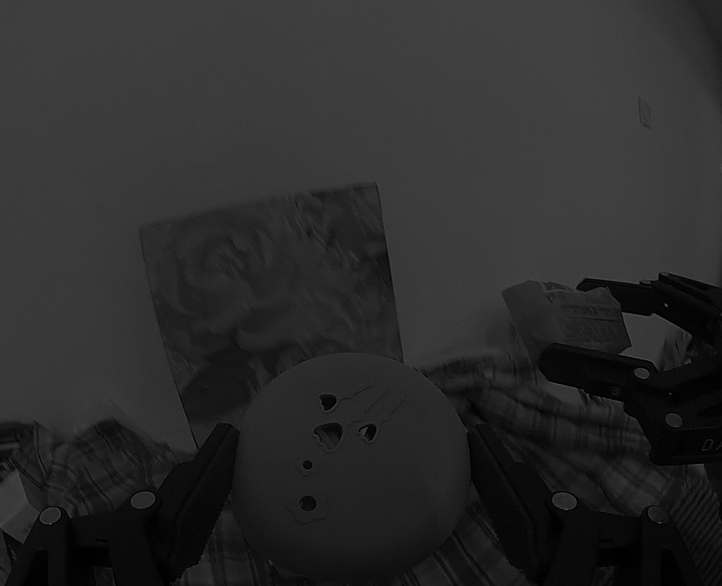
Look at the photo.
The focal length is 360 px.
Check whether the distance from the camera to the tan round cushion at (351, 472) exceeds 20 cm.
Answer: No.
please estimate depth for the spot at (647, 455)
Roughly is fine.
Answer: 30 cm.
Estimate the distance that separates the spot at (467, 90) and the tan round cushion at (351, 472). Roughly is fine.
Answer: 57 cm.
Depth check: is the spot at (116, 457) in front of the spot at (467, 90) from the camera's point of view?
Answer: Yes.
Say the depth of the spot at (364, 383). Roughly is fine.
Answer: 12 cm.
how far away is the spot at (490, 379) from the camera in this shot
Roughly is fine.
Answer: 44 cm.
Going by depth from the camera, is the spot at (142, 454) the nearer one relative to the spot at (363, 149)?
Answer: Yes.
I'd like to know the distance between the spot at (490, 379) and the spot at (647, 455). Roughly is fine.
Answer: 24 cm.
